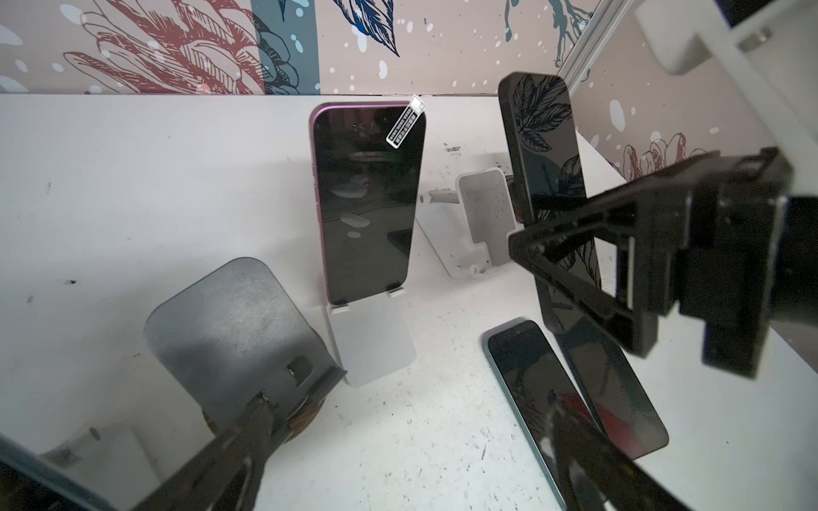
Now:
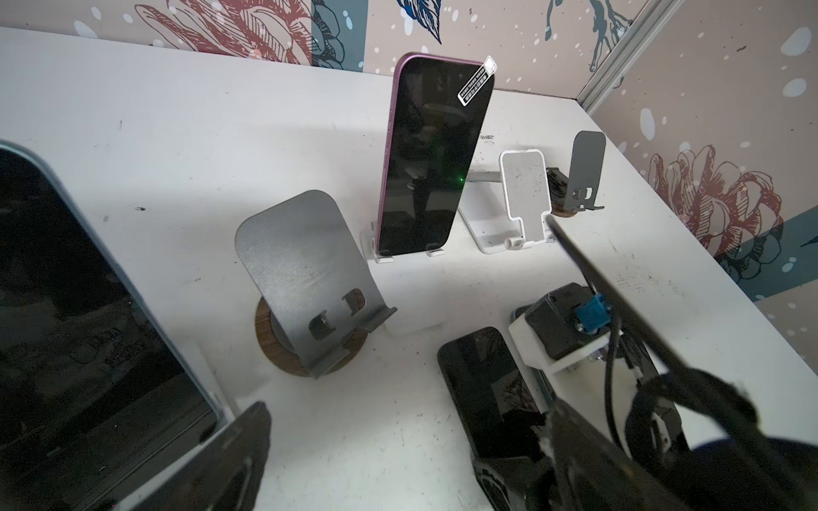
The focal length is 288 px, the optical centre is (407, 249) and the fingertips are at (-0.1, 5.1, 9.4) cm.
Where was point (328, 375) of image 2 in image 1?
[283, 447]
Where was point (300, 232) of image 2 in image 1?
[225, 308]
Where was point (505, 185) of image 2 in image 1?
[464, 211]
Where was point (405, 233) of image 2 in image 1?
[356, 279]
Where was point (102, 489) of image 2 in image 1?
out of view
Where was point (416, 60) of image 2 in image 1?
[329, 112]
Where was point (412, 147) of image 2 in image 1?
[345, 196]
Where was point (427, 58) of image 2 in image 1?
[342, 108]
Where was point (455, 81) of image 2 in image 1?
[380, 126]
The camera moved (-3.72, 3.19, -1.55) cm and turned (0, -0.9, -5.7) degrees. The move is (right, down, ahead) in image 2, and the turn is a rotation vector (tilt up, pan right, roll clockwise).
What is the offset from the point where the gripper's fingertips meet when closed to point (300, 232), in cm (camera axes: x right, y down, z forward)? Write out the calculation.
Match in image 1: (225, 308)
Lens distortion: small
Corrected for the turn = (225, 308) rotated by (0, 0.9, 5.7) degrees = (226, 289)
Shift in x = 226 - 300 = -74 px
Pixels from centre = 226 - 407 = -181 px
Depth = (focal length · move right - pixels from centre · move ahead) / shift = (288 · (-3.72) - (-181) · (-1.55)) / (-74) = (-1071.36 - 280.55) / (-74) = -1351.91 / (-74) = 18.3 cm
Right of the camera = (x - centre x) · depth / focal length = (300 - 407) · 18.3 / 288 = -6.8 cm
Down from the camera = (y - centre y) · depth / focal length = (232 - 249) · 18.3 / 288 = -1.1 cm
From the fingertips = (right, down, depth) - fingertips = (-6.8, -1.1, 18.3) - (-0.1, 5.1, 9.4) = (-6.7, -6.2, 8.9) cm
Is that point where the fingertips would close? no
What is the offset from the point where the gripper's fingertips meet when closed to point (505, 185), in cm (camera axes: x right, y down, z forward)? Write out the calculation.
Match in image 1: (464, 211)
Lens distortion: small
Corrected for the turn = (464, 211) rotated by (0, 0.9, 5.7) degrees = (472, 217)
Shift in x = 472 - 505 = -33 px
Pixels from centre = 472 - 407 = 65 px
Depth = (focal length · move right - pixels from centre · move ahead) / shift = (288 · (-3.72) - 65 · (-1.55)) / (-33) = (-1071.36 - (-100.75)) / (-33) = -970.61 / (-33) = 29.4 cm
Right of the camera ≈ 10.0 cm
Down from the camera ≈ -6.0 cm
From the fingertips = (right, down, depth) - fingertips = (10.0, -6.0, 29.4) - (-0.1, 5.1, 9.4) = (10.1, -11.1, 20.0) cm
Is that point where the fingertips would close? no
